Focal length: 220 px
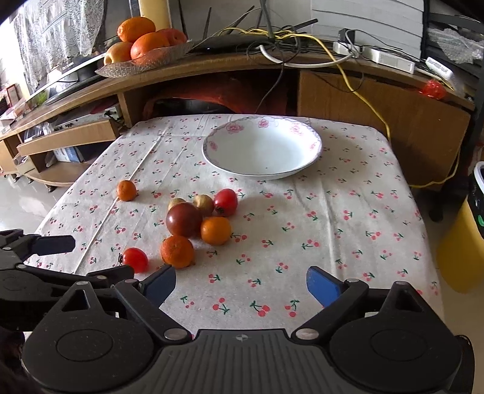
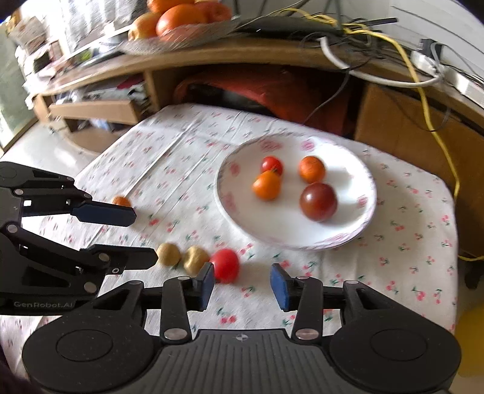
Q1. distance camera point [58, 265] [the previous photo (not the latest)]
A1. 225 mm.

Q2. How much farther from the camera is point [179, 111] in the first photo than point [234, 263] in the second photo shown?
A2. 313 mm.

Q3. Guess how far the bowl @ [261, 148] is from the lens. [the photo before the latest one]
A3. 362 mm.

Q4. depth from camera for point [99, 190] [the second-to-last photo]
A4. 325 mm.

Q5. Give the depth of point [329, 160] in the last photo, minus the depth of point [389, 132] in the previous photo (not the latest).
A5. -99 mm.

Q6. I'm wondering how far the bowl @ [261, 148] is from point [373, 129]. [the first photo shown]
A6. 244 mm.

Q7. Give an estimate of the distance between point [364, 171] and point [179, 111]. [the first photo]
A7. 447 mm.

